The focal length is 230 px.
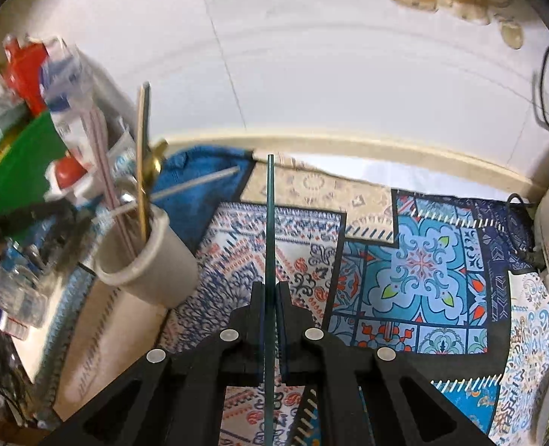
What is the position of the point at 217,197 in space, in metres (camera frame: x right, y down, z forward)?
(-0.084, -0.037, 0.334)

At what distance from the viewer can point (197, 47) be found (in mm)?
241

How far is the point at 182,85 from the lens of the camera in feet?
0.982

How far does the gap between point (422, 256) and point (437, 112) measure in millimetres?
189

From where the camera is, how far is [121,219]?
211 mm

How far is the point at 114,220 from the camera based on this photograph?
21.4cm

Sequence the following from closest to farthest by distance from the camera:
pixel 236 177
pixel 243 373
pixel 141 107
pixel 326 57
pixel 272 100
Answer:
pixel 243 373 → pixel 141 107 → pixel 326 57 → pixel 272 100 → pixel 236 177

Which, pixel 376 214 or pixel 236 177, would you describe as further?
pixel 236 177

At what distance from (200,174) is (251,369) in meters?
0.357

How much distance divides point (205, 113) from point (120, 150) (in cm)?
16.4

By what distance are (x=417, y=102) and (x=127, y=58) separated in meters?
0.446

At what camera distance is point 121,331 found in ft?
0.748

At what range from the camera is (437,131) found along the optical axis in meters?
0.246

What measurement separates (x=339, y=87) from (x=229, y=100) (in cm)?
16.1

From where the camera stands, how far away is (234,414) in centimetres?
16.2

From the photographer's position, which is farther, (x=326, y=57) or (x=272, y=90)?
(x=272, y=90)

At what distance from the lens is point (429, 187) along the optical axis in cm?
27.3

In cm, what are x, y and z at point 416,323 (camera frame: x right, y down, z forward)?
(14.3, 9.8, 18.4)

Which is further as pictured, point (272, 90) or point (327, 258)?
point (272, 90)

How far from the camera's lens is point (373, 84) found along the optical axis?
234 mm

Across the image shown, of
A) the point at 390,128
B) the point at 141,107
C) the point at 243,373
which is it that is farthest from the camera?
the point at 390,128

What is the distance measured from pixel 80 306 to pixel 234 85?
41.9 centimetres

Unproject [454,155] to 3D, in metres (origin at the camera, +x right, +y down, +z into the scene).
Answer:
(0.264, -0.101, 0.254)
